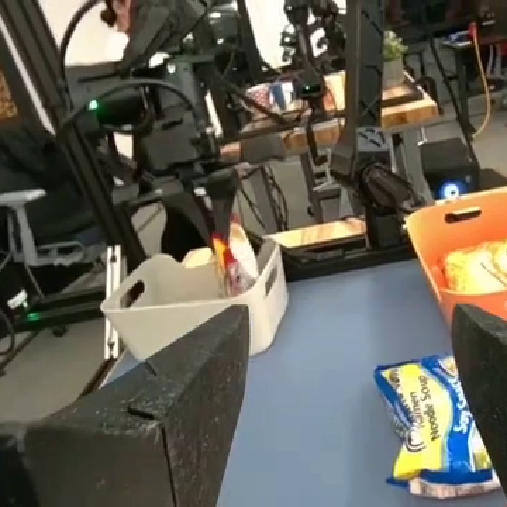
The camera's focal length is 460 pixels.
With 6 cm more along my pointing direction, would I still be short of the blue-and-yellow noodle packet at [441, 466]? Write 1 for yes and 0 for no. 1
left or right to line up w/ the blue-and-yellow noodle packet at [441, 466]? Right.
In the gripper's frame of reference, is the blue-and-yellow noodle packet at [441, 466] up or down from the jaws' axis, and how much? Down by 17.7 cm.
